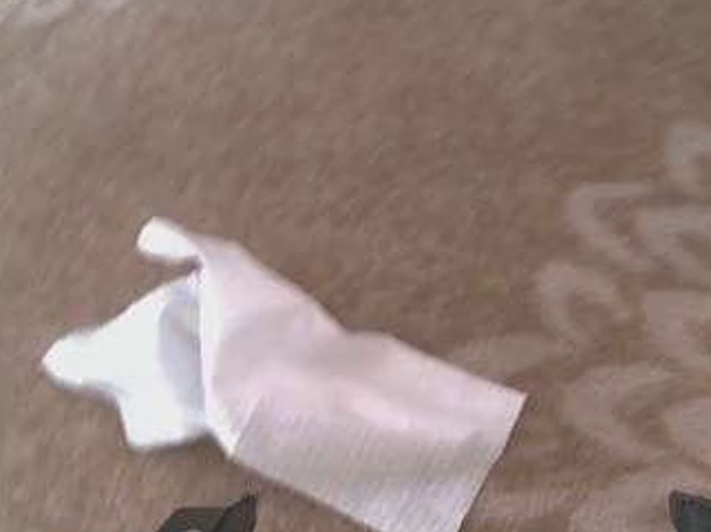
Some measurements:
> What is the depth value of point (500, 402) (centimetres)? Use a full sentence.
The distance between the lens and point (500, 402) is 32.5 cm.
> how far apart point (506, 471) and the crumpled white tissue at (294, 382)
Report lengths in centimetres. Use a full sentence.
In the real scene, point (506, 471) and the crumpled white tissue at (294, 382) are separated by 8.6 cm, point to point.
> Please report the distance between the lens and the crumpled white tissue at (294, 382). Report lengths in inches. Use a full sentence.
The z-distance from the camera to the crumpled white tissue at (294, 382) is 12.9 in.
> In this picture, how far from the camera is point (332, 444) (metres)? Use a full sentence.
Point (332, 444) lies at roughly 0.318 m from the camera.
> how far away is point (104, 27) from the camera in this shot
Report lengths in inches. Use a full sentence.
The camera is separated from point (104, 27) by 21.6 in.
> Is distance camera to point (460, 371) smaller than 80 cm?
yes
